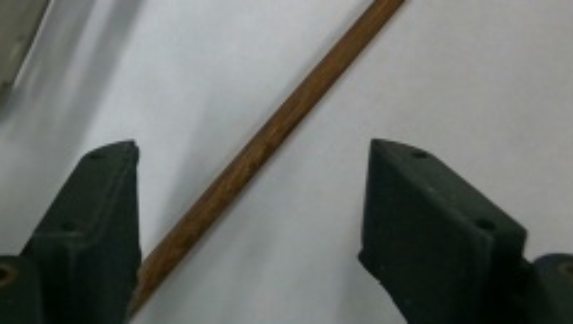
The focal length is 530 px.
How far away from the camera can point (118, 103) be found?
13.4cm

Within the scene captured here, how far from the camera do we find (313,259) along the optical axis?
139 mm

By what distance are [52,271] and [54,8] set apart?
92 millimetres

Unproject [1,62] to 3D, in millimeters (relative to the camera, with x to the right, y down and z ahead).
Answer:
(-68, -24, 117)

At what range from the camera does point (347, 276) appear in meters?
0.139

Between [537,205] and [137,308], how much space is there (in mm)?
106

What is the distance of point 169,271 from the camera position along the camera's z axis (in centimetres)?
13.3

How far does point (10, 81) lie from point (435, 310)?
0.360ft

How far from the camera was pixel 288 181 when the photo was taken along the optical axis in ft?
0.454

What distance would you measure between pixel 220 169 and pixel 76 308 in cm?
7.3

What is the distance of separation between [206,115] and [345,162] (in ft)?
0.124

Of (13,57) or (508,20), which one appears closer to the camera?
(13,57)

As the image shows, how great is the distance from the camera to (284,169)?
0.138m

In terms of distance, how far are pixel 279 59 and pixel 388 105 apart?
0.031 meters

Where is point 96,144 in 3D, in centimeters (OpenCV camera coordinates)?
(-4.9, -0.4, 13.2)

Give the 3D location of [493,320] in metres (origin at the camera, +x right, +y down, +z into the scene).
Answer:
(0.028, 0.021, 0.077)

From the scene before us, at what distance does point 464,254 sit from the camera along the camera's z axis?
0.075 metres

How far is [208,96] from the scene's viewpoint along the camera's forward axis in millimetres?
137

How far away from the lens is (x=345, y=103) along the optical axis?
0.141 meters

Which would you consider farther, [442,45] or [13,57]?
[442,45]
